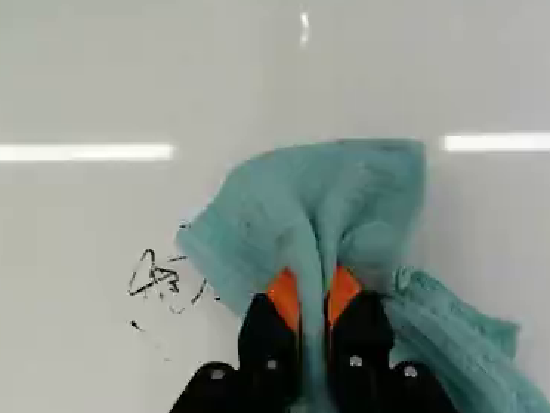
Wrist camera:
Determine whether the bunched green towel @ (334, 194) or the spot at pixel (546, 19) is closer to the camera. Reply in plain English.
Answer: The bunched green towel @ (334, 194), I think.
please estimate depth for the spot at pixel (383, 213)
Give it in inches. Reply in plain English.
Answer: Maybe 6.2 inches.
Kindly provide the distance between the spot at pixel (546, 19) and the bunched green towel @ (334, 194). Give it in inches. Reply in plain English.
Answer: Somewhere around 8.9 inches.
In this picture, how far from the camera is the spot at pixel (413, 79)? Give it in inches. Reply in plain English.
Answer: It's roughly 9.4 inches from the lens.
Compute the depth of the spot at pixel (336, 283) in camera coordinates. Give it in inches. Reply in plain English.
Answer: Approximately 5.3 inches.
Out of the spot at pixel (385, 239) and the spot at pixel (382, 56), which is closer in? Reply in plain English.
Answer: It's the spot at pixel (385, 239).
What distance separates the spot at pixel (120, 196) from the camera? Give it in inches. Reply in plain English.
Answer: Around 9.9 inches.
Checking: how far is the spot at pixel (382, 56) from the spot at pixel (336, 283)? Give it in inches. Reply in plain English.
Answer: Roughly 7.3 inches in a straight line.
